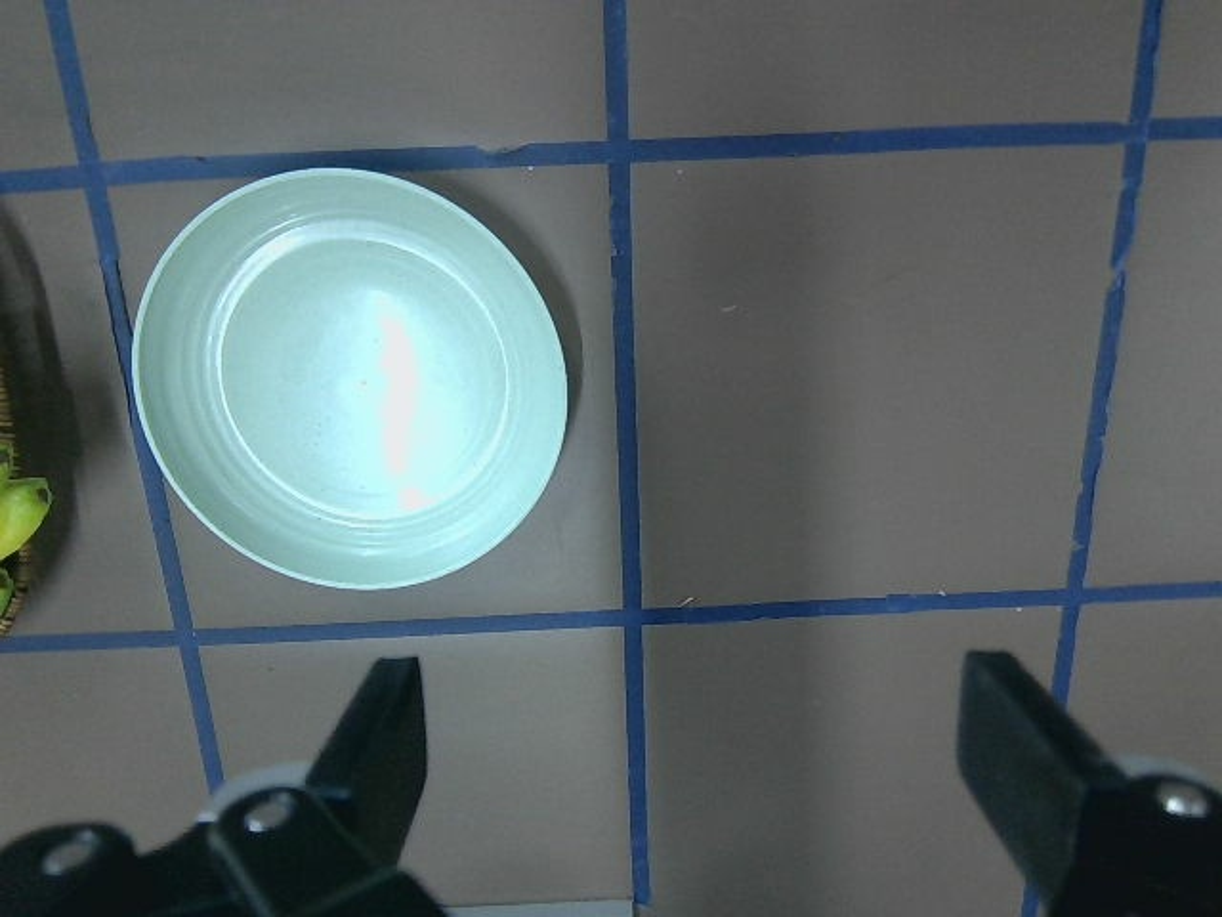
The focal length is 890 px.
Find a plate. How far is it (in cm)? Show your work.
Location: (350, 386)
Edge pixels: (191, 222), (505, 535)
Size in pixels = sqrt((505 - 191)^2 + (535 - 222)^2) = 443 px
Real size ≈ 19.8 cm
Depth = focal length * real size / size in pixels = 890 * 19.8 / 443 = 39.8 cm
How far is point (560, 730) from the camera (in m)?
0.504
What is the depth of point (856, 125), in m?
0.408
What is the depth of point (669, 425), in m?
0.450
